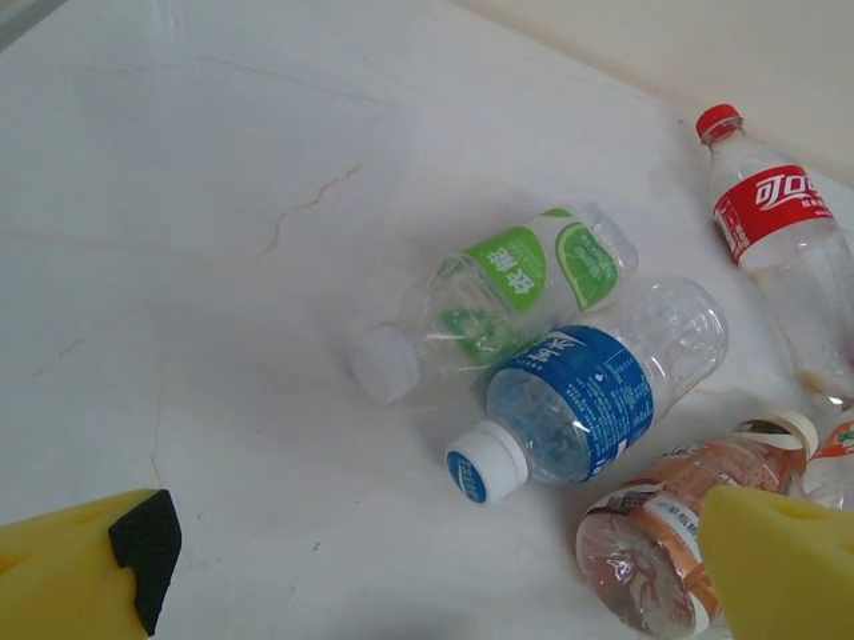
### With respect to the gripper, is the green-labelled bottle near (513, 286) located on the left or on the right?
Right, no doubt.

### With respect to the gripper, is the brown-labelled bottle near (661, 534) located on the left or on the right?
Right, no doubt.

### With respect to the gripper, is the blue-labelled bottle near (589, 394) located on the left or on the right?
Right, no doubt.

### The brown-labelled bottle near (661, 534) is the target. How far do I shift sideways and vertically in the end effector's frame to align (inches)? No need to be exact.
It's 4 inches right and 4 inches down in the gripper's frame.

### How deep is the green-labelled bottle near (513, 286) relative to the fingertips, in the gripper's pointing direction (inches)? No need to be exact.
6 inches along the approach axis.

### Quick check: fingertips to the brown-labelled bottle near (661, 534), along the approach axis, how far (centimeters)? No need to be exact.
It's 8 centimeters.

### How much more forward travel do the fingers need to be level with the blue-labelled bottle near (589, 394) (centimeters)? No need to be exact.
Roughly 11 centimeters.

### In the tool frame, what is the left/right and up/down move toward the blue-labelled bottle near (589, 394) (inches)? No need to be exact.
The alignment correction needed for the blue-labelled bottle near (589, 394) in the gripper's own frame is 3 inches right and 2 inches down.

